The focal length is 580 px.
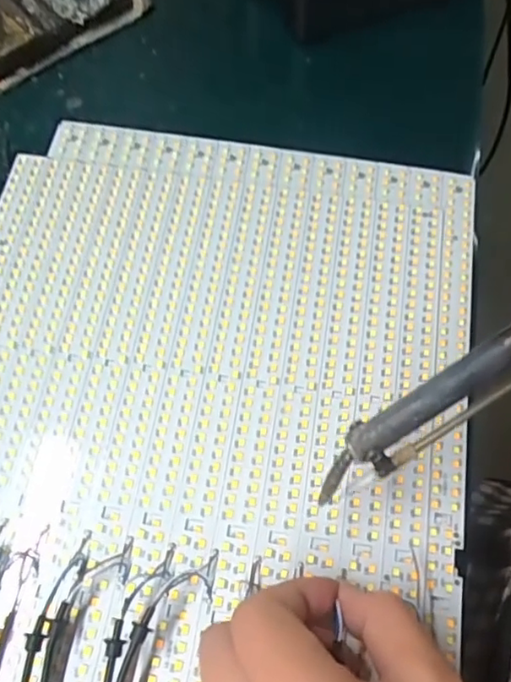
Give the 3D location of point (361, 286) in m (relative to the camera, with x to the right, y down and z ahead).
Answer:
(0.055, -0.026, 0.302)

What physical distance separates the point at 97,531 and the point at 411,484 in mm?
138

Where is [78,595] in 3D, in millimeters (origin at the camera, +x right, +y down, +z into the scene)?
(-72, 103, 225)

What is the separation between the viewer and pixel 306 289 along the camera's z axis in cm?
30.2

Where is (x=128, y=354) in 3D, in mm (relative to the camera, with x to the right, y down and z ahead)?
(-60, 8, 284)

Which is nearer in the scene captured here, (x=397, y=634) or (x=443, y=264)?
(x=397, y=634)

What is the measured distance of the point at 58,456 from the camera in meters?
0.256

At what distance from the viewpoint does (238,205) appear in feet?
1.076

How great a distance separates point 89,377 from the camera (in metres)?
0.277

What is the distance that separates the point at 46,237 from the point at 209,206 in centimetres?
8.6

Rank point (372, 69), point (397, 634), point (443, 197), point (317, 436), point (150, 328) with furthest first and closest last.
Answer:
point (372, 69), point (443, 197), point (150, 328), point (317, 436), point (397, 634)

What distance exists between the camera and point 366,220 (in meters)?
0.323

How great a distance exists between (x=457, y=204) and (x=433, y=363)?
0.334 ft

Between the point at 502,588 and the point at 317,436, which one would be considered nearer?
the point at 317,436

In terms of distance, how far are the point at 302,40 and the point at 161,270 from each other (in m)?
0.233

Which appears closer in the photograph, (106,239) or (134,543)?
(134,543)

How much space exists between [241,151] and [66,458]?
19.6 centimetres

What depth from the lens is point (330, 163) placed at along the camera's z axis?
34.1 cm

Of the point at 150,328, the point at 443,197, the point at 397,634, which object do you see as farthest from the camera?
the point at 443,197

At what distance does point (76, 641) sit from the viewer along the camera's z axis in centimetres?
21.6

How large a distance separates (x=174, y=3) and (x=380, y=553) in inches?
16.54

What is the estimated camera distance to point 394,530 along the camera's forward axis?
0.781 ft

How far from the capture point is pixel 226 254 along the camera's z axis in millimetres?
312
